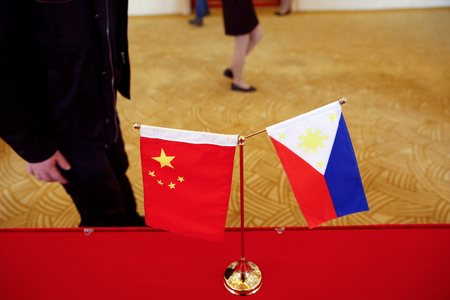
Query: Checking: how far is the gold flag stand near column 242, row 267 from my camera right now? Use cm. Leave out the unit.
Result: 80.9
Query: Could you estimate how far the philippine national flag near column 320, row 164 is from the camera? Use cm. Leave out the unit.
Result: 74.9
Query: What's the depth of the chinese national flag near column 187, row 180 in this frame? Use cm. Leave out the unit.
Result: 75.6
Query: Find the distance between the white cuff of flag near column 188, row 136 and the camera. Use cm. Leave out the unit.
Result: 71.8
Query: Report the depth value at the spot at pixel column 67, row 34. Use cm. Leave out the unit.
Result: 85.9
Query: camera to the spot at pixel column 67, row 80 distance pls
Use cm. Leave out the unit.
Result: 90.9
